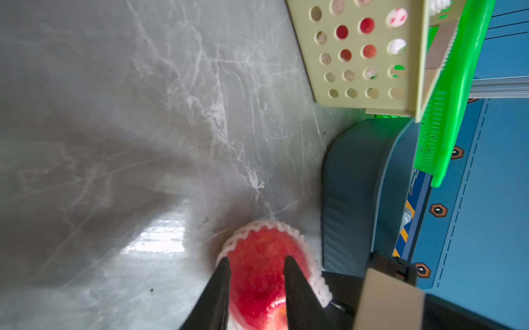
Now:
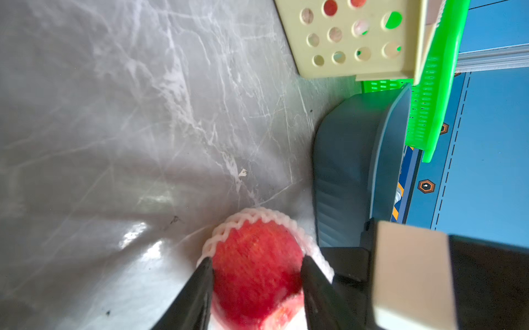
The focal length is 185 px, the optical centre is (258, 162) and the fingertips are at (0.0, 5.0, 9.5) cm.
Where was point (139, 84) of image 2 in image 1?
[193, 113]
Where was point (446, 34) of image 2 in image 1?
[452, 73]
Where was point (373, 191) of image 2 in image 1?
[376, 212]
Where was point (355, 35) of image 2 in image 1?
[366, 78]
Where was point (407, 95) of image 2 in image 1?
[412, 127]
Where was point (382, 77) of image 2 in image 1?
[388, 112]
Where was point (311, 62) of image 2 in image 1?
[327, 94]
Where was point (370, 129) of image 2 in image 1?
[376, 157]
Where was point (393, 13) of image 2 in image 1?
[397, 66]
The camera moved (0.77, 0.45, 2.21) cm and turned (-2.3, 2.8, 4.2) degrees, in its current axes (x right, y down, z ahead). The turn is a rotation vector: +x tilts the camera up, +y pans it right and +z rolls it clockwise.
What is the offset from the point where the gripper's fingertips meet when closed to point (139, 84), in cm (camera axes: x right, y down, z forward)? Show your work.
Match in image 1: (193, 113)
Lens distortion: small
Without the rotation = (193, 113) rotated by (2.3, -2.8, -4.2) degrees = (178, 109)
Shift in x = 178 - 139 = 39 px
Pixels from centre = 178 - 258 = -80 px
Depth = (focal length * move right - pixels from centre * move ahead) / shift = (185 * 0.77 - (-80) * 2.21) / 39 = (142.45 - (-176.8)) / 39 = 319.25 / 39 = 8.2 cm
Right of the camera ≈ -5.3 cm
Down from the camera ≈ -3.2 cm
From the fingertips = (right, down, depth) - fingertips = (-5.3, -3.2, 8.2) - (0.0, 5.0, 9.5) = (-5.3, -8.2, -1.3) cm
Would closing now pinch that exact spot? no
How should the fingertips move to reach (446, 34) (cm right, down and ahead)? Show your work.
Match in image 1: (452, 73)
Lens distortion: small, but non-square pixels can throw off triangulation
Depth ≈ 17.5 cm
Right of the camera ≈ 17.8 cm
Down from the camera ≈ -11.3 cm
From the fingertips = (right, down, depth) - fingertips = (17.8, -11.3, 17.5) - (0.0, 5.0, 9.5) = (17.8, -16.3, 8.0) cm
Would closing now pinch that exact spot? no
